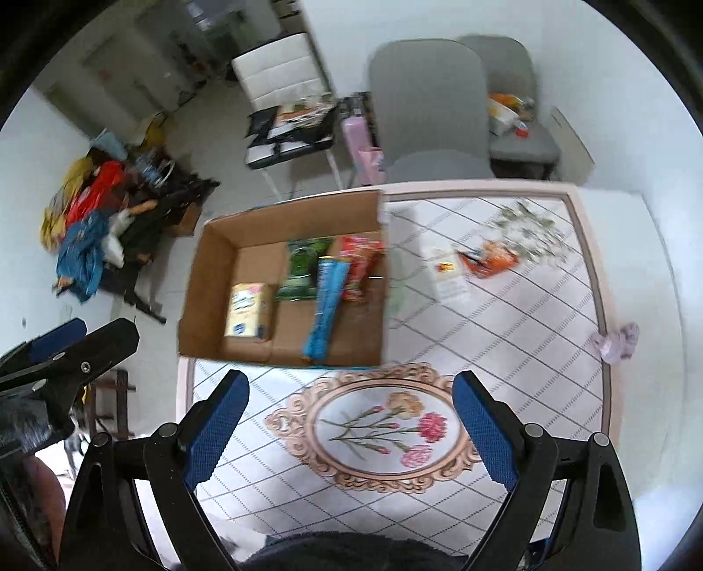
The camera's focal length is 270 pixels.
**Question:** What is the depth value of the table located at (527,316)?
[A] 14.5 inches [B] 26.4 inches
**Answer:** [A] 14.5 inches

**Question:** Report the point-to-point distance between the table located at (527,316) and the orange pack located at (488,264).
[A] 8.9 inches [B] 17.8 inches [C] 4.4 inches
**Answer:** [C] 4.4 inches

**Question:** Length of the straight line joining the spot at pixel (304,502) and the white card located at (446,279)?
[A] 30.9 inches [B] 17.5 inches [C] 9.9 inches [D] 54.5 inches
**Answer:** [B] 17.5 inches

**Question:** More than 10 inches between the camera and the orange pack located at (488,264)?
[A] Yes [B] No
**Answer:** [A] Yes

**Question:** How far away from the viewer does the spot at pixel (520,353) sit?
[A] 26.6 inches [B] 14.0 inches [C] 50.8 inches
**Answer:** [B] 14.0 inches

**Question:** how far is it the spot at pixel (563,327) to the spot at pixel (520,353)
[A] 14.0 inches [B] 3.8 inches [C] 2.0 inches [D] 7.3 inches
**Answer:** [B] 3.8 inches

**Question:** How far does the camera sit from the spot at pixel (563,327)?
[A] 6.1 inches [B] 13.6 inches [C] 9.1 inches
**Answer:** [B] 13.6 inches

